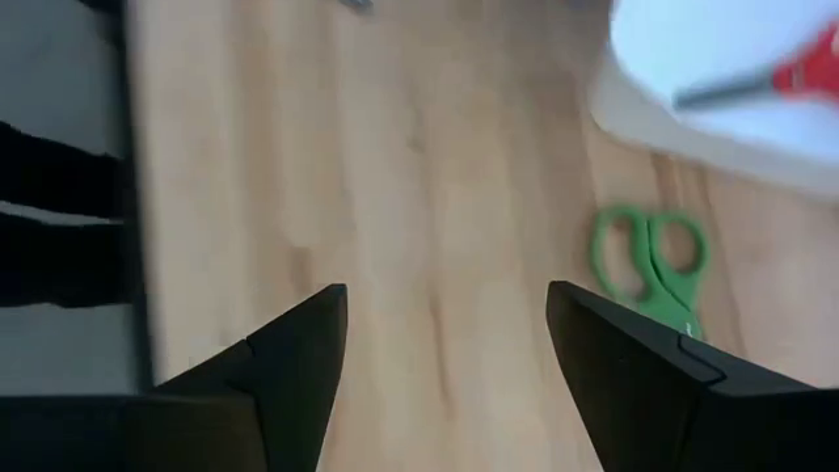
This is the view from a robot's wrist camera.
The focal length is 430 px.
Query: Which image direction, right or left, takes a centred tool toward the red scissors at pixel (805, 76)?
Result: right
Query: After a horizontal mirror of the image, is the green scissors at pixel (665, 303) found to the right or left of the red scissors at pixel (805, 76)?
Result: right
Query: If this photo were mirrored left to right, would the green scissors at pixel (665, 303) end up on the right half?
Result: no
